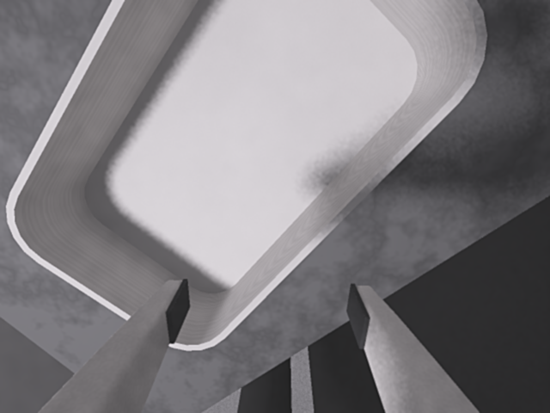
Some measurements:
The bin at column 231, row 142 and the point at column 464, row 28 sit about 14.4 cm from each other.
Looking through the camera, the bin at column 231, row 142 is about 19.4 cm away.
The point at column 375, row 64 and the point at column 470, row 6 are 6.2 cm apart.
